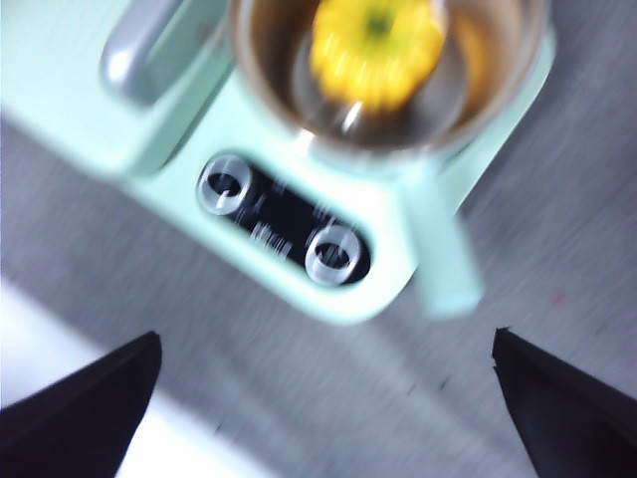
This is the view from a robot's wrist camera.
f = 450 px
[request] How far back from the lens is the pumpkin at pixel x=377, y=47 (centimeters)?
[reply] Seen from the camera, the pumpkin at pixel x=377, y=47 lies at a depth of 25.4 cm.
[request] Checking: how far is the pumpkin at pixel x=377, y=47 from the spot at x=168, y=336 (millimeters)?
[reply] Going straight from the pumpkin at pixel x=377, y=47 to the spot at x=168, y=336 covers 273 mm.
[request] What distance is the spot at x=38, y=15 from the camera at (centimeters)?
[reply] The spot at x=38, y=15 has a depth from the camera of 29.1 cm.
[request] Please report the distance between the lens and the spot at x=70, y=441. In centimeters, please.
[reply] The distance from the camera to the spot at x=70, y=441 is 8.6 cm.
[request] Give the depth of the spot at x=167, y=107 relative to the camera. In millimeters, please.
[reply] From the viewpoint of this photo, the spot at x=167, y=107 is 287 mm away.
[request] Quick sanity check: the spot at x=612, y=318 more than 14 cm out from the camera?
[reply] yes
